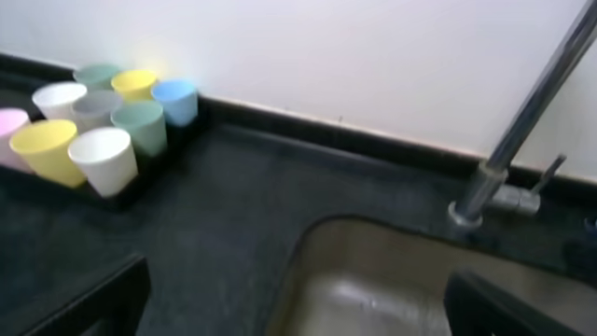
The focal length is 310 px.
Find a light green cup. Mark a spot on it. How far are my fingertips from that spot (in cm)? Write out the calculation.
Where the fingertips would meet: at (298, 279), depth ≈ 9.7 cm
Light green cup: at (137, 117), depth ≈ 48.7 cm
Forward = object depth − fingertip depth = 48.7 − 9.7 = 39.0 cm
Right of the fingertips ≈ -25.5 cm
Down from the fingertips ≈ -12.1 cm
Distance = √(forward² + right² + down²) = √(39.0² + (-25.5)² + (-12.1)²) = 48.1 cm
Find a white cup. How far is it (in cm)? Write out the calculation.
Location: (100, 150)
Edges: (88, 131), (128, 183)
Apparent span = √((128 − 88)² + (183 − 131)²) = 66 px
True span ≈ 8.9 cm
Distance = focal length × true span / apparent span = 310 × 8.9 / 66 = 41.8 cm
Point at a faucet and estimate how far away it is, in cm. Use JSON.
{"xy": [488, 192], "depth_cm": 40.1}
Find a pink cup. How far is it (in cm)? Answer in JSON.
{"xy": [15, 119], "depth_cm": 45.5}
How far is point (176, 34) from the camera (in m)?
0.533
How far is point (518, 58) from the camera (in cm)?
40.3
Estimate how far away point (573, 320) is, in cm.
35.0
